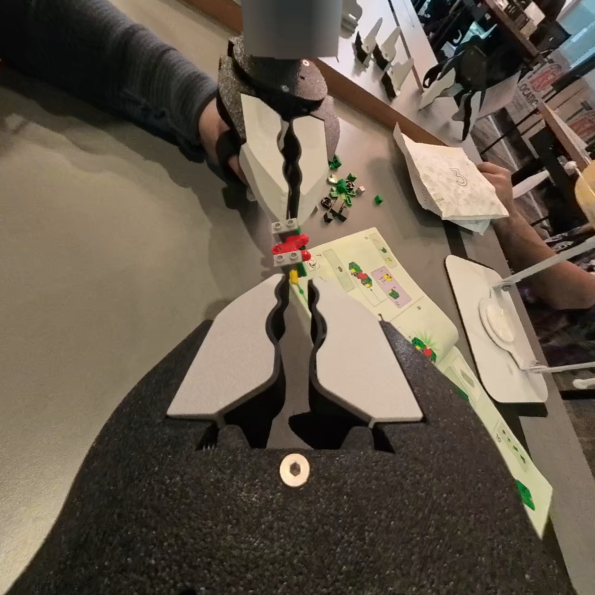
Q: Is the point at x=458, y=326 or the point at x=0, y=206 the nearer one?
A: Checking the point at x=458, y=326 against the point at x=0, y=206, the one with less depth is the point at x=0, y=206.
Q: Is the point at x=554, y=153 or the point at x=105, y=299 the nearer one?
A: Checking the point at x=554, y=153 against the point at x=105, y=299, the one with less depth is the point at x=105, y=299.
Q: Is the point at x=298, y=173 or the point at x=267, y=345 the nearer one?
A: Checking the point at x=298, y=173 against the point at x=267, y=345, the one with less depth is the point at x=267, y=345.
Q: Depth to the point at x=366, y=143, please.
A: From where the picture was taken, the point at x=366, y=143 is about 44.0 cm away.
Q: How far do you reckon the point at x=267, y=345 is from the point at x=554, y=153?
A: distance from the point at x=267, y=345 to the point at x=554, y=153 is roughly 230.0 cm
